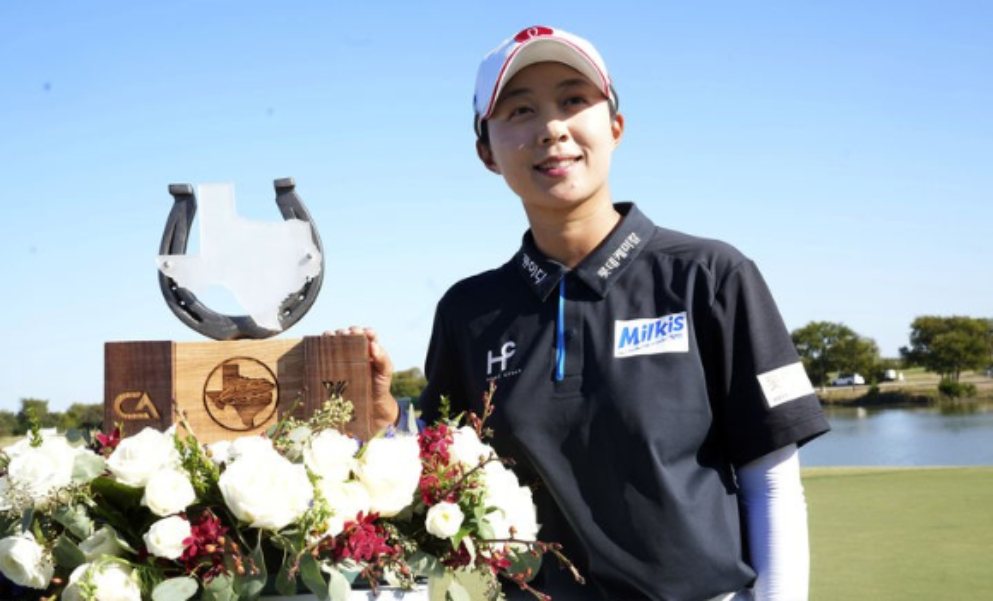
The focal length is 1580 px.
Query: The wooden trophy base and the shirt sleeve at (757, 372): which is the larger item?
Result: The wooden trophy base.
Query: camera to the shirt sleeve at (757, 372) distance pls
Report lengths in centimeters.
Result: 189 centimeters.
Query: How wide is the horseshoe sculpture, so I know how far to open the claw? Report lengths in centimeters.
Result: 24 centimeters.
Query: Give an estimate of the distance between the shirt collar at (594, 261) and the white baseball cap at (531, 55). Report lengths in centimeters.
Result: 27 centimeters.
Query: Not the length, the width: how wide is the metal trophy at (238, 343)? Report lengths in centimeters.
Result: 32 centimeters.
